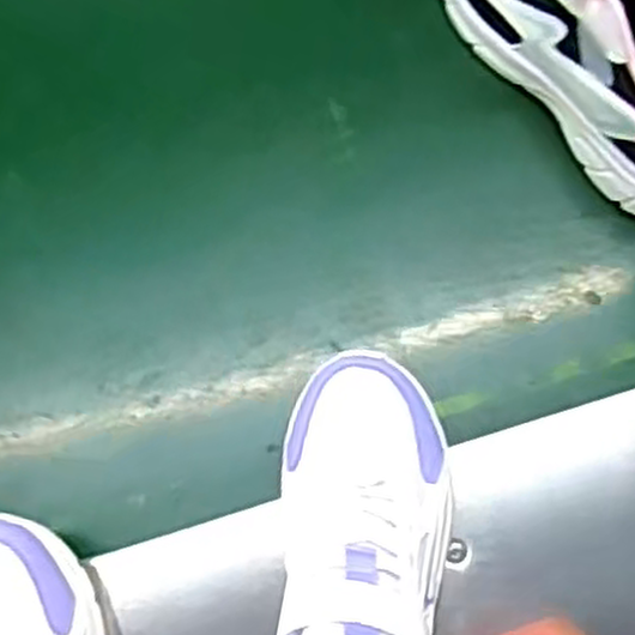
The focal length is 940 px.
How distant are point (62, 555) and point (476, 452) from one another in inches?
8.85

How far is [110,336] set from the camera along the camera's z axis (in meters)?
0.572

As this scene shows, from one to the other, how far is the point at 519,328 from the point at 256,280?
157mm

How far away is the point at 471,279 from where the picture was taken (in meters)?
0.572

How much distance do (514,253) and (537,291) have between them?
2.8cm

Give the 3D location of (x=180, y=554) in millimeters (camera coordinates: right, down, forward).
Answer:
(-75, 130, 516)

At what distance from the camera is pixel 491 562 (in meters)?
0.507

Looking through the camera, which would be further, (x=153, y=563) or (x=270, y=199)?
(x=270, y=199)

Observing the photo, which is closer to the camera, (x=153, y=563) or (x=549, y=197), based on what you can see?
(x=153, y=563)

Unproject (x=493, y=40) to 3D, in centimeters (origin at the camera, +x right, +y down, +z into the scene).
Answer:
(10.5, -15.9, 57.9)

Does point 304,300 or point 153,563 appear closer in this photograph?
point 153,563

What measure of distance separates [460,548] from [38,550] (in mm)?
219

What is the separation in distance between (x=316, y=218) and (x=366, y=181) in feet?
0.121

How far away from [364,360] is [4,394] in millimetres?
212

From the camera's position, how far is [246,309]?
0.573m

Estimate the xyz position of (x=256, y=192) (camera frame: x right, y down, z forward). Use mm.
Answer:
(-33, -71, 590)

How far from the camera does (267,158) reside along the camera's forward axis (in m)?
0.595

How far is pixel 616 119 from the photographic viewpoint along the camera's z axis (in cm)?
52.1

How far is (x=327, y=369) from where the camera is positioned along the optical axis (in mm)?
490

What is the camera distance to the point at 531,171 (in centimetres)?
58.2

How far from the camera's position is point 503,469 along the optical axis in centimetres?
51.2
